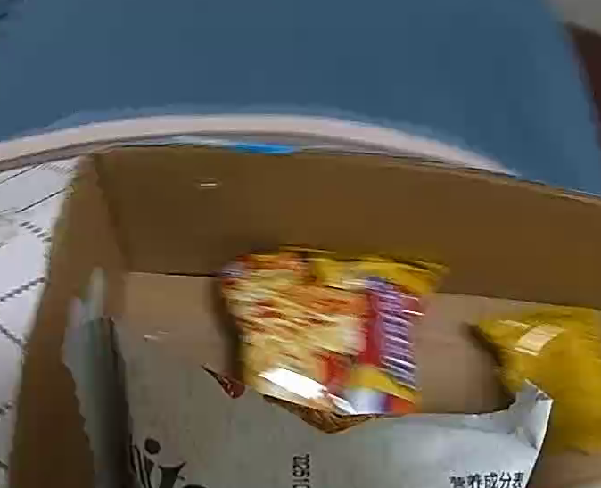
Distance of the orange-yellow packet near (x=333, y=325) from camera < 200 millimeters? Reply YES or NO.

NO

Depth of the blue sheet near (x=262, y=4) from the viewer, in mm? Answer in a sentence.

Its depth is about 902 millimeters.

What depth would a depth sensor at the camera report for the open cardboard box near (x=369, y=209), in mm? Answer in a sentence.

I'd say 243 millimeters.

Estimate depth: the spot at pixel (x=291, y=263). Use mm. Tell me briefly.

Looks like 261 millimeters.

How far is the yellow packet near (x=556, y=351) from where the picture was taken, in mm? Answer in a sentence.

That's 267 millimeters.

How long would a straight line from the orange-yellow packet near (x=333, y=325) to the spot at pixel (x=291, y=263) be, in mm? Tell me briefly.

Looks like 37 millimeters.

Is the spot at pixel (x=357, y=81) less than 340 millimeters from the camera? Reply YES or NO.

NO

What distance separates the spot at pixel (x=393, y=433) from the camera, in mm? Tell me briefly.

Estimated at 82 millimeters.

